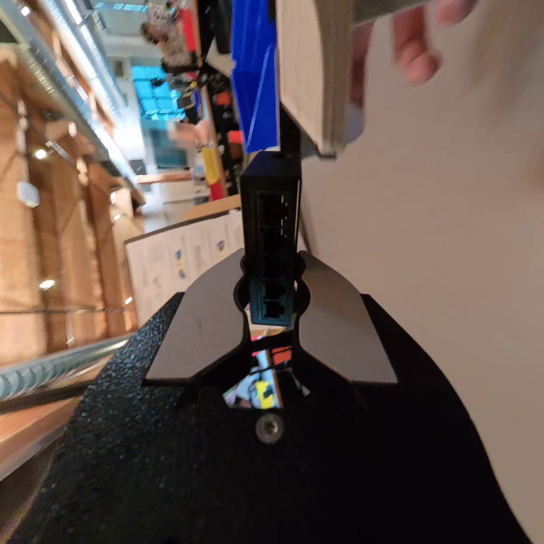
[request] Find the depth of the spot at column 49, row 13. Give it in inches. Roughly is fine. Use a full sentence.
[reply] The spot at column 49, row 13 sits 153in from the camera.
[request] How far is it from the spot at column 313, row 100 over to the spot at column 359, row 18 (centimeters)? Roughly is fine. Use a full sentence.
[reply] The Euclidean distance from the spot at column 313, row 100 to the spot at column 359, row 18 measures 4cm.
